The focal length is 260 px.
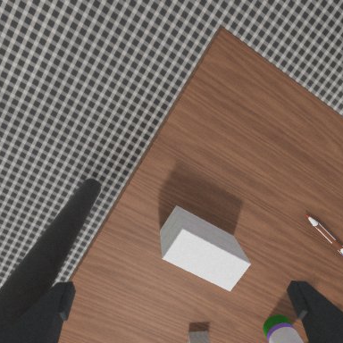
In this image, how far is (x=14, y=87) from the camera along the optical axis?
1.03 meters

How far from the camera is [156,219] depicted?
0.34 m

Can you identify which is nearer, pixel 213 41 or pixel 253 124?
pixel 213 41

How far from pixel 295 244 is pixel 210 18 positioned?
0.97 metres

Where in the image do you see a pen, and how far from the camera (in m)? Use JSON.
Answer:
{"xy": [337, 244], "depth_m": 0.363}

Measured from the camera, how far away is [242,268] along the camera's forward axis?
0.29 meters

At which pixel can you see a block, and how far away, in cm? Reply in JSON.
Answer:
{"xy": [202, 249], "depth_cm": 28.3}

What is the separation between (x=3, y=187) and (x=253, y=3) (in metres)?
1.31

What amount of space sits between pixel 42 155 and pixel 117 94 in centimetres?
42.4

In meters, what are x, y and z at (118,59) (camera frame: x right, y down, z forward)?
(-0.216, -0.455, 1.035)

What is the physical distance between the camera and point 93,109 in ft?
3.54

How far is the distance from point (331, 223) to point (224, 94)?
9.45 inches

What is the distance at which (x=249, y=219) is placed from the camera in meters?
0.35

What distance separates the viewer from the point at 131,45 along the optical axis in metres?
1.03

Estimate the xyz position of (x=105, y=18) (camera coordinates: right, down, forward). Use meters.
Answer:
(-0.259, -0.596, 0.991)

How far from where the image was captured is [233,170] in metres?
0.33

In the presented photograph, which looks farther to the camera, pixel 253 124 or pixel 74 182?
pixel 74 182

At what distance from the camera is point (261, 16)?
3.408ft
